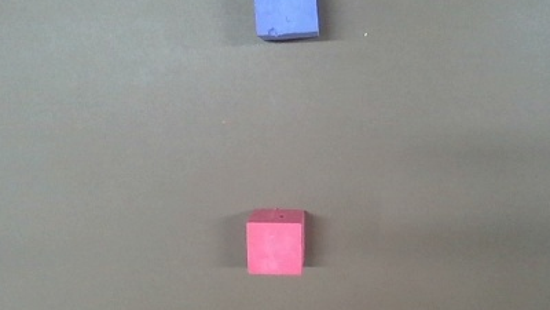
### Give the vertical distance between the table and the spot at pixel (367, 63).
0.000 m.

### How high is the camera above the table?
0.609 m.

